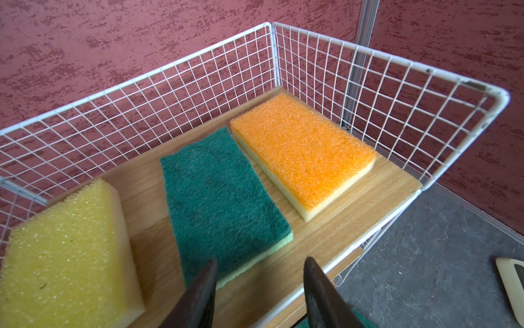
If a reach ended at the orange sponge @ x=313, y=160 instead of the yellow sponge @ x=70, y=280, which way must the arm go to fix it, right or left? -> left
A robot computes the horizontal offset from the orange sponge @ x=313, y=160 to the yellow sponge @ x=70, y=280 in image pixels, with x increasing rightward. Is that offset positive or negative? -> negative
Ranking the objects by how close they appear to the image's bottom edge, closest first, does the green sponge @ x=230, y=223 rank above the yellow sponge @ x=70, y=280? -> no
